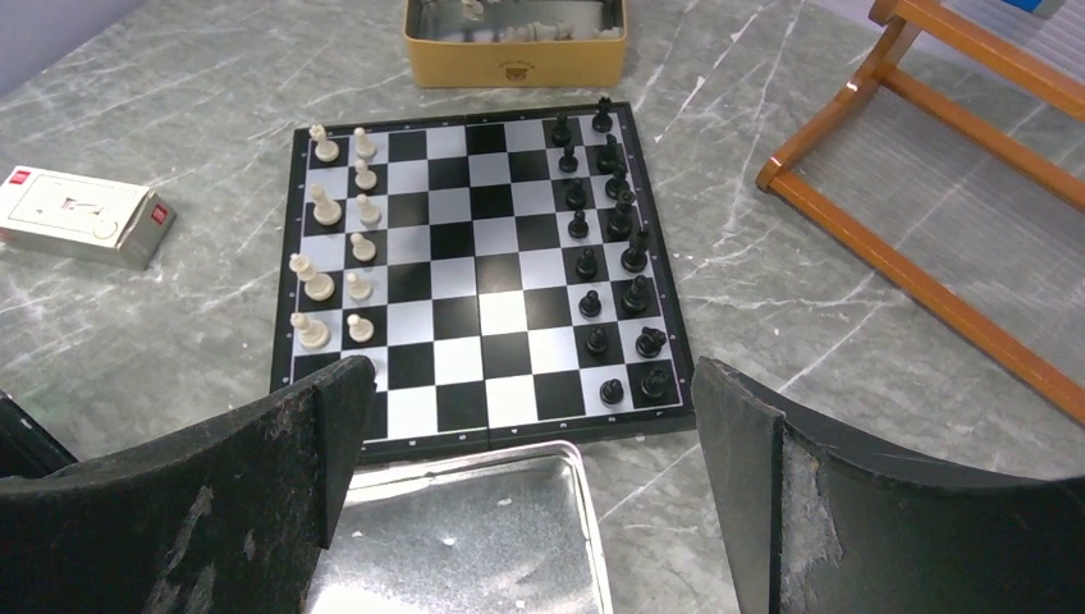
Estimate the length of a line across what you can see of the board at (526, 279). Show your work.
True size ≈ 28.3 cm
Edges: (278, 301), (669, 267)
Size in the image = √((669 - 278)² + (301 - 267)²) = 392 px
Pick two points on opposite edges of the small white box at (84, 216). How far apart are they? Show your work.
True size ≈ 6.1 cm
Edges: (78, 258), (91, 178)
Size in the image = √((91 - 78)² + (258 - 178)²) = 81 px
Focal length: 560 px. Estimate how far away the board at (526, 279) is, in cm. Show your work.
Distance from the camera = focal length · true size / size in the image = 560 · 28.3 / 392 = 40.4 cm
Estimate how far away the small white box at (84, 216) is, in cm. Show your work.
Distance from the camera = focal length · true size / size in the image = 560 · 6.1 / 81 = 42.2 cm
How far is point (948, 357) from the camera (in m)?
0.40
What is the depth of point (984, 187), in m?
0.46
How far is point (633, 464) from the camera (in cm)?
36.4
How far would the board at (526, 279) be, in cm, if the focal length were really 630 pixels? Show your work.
Distance from the camera = focal length · true size / size in the image = 630 · 28.3 / 392 = 45.5 cm
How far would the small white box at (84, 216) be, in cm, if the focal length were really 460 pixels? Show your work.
Distance from the camera = focal length · true size / size in the image = 460 · 6.1 / 81 = 34.6 cm
